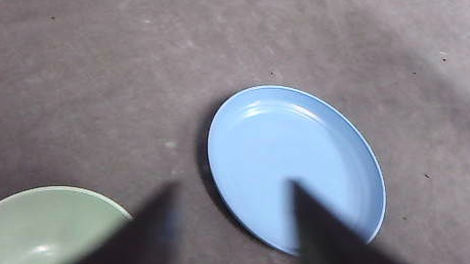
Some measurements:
Is moving left what the blue plate at (275, 136) must do to come in line with the stationary gripper?
=> yes
If the robot picked up the blue plate at (275, 136), which horizontal direction would it need to carry it to reach the green bowl at (30, 234)?
=> left
Tell me whether the blue plate at (275, 136) needs to go down or up in the image to reach the green bowl at (30, 234).
=> down
If the green bowl at (30, 234) stays put, does the blue plate at (275, 136) need a nudge closer to the camera or farther from the camera to meet it?
=> closer
